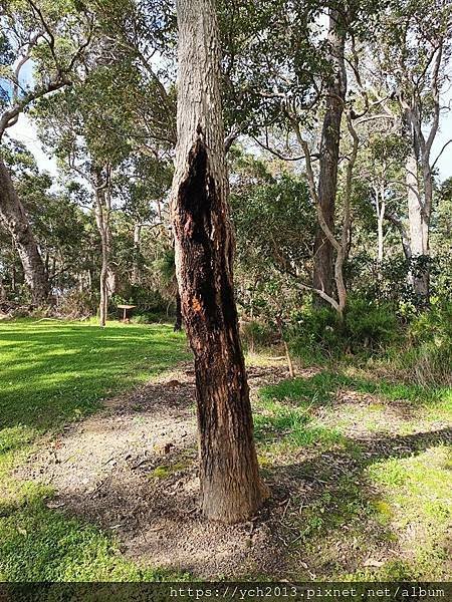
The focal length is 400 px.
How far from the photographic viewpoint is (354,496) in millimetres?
2244

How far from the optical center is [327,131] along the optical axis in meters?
6.77

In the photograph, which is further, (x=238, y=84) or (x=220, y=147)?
(x=238, y=84)

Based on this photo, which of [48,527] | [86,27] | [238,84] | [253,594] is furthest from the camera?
[86,27]

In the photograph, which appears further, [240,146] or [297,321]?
[240,146]

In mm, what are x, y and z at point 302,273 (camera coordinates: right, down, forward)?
(1915, -688, 9922)

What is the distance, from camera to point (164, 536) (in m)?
1.98

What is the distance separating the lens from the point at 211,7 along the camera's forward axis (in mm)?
1962

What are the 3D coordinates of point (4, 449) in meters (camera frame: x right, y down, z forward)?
(-1.61, 1.08, 2.89)

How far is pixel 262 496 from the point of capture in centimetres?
214

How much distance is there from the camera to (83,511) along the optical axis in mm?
2211

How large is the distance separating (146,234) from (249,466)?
2147cm

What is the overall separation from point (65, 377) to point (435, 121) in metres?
9.98

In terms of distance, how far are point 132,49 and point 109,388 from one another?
6.06m

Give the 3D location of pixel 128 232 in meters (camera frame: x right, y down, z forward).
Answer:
(-5.22, -3.67, 21.22)

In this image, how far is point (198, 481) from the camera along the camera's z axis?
7.89ft

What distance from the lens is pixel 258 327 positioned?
627 centimetres

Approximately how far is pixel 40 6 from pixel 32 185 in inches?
314

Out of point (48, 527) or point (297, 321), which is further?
point (297, 321)

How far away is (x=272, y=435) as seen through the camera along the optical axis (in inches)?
119

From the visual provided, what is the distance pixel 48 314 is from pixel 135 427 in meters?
11.6

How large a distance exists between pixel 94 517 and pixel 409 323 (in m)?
4.60

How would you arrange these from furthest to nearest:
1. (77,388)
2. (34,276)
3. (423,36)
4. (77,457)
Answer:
(34,276), (423,36), (77,388), (77,457)
